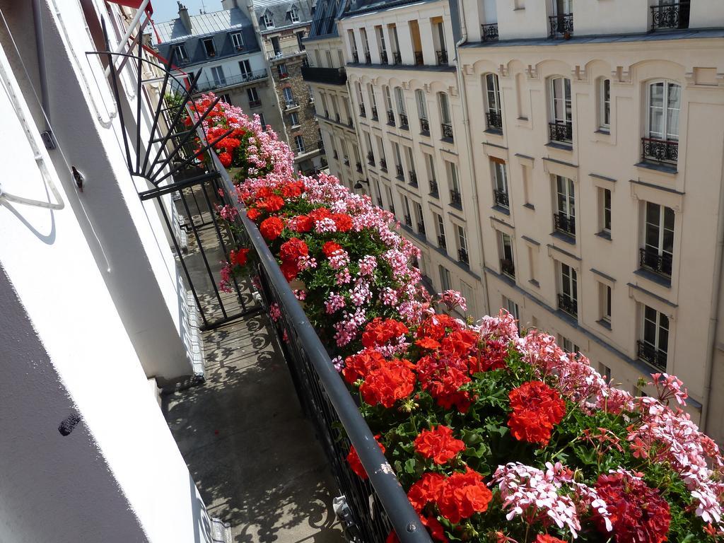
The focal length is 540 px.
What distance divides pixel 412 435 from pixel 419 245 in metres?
20.8

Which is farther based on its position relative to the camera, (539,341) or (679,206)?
(679,206)

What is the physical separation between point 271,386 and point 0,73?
2752 millimetres

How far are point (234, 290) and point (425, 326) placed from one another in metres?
3.64

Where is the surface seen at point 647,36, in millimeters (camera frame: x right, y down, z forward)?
(4961, -4088, 9305)

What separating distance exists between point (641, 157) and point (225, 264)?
8.51 metres

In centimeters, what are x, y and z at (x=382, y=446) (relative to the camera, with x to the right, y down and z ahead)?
(9, 77, 237)

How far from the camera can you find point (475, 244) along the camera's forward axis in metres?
18.2

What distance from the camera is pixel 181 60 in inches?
1636

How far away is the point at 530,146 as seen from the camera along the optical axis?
1355cm

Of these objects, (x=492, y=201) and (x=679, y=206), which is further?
(x=492, y=201)

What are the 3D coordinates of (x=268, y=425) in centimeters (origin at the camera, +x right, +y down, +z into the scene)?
(-66, 108, 374)

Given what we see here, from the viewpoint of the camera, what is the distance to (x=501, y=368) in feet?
9.09

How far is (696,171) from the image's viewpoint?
9.20 metres

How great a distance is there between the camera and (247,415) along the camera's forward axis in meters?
3.91

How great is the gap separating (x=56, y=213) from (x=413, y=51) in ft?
59.5

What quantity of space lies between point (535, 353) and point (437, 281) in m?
19.9

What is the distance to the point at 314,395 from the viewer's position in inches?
109

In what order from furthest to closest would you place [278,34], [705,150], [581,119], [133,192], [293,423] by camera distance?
1. [278,34]
2. [581,119]
3. [705,150]
4. [133,192]
5. [293,423]

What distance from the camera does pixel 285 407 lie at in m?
3.87

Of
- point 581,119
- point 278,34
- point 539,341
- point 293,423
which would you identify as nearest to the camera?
point 539,341

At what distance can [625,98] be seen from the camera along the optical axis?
1016 centimetres

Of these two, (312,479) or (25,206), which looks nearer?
(25,206)
